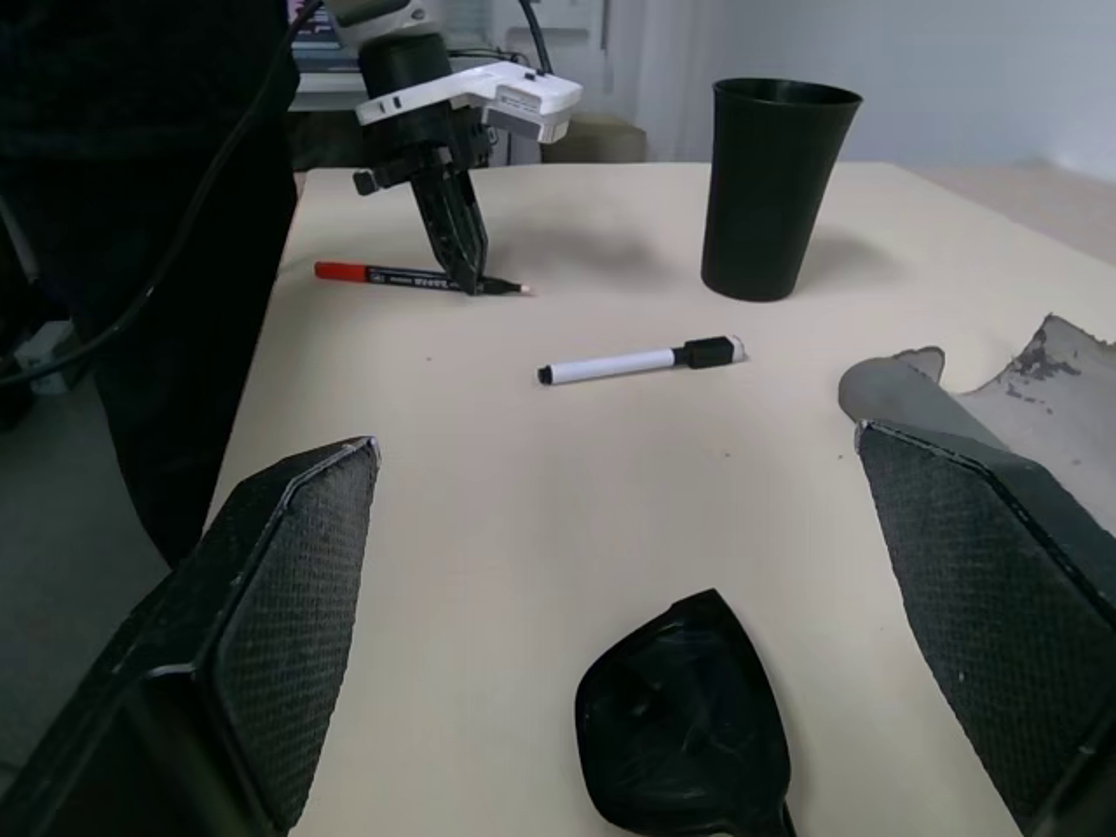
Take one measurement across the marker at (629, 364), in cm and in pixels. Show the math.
Actual size ≈ 10.9 cm
Edges: (539, 377), (743, 348)
Apparent size = √((743 − 539)² + (377 − 348)²) = 206 px
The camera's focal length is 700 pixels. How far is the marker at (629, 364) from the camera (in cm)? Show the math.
Distance from the camera = focal length × actual size / apparent size = 700 × 10.9 / 206 = 37.0 cm
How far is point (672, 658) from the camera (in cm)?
19.3
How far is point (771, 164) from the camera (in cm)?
37.7
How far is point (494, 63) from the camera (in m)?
0.38
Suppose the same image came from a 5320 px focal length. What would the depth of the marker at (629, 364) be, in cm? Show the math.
Distance from the camera = focal length × actual size / apparent size = 5320 × 10.9 / 206 = 281.5 cm
